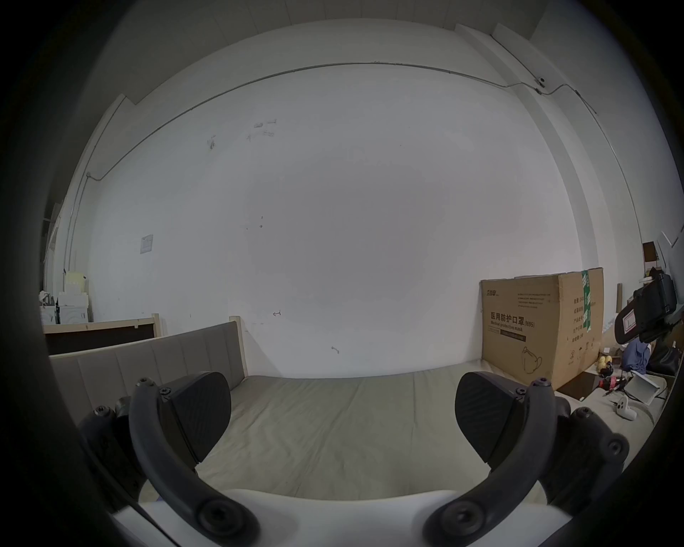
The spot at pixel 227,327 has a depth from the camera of 100.2 centimetres.
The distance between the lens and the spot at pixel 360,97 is 123.6 centimetres.
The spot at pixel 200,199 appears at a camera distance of 125.9 centimetres.
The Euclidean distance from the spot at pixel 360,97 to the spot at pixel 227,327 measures 194.5 centimetres.
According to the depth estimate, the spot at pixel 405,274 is 112.3 centimetres from the camera.
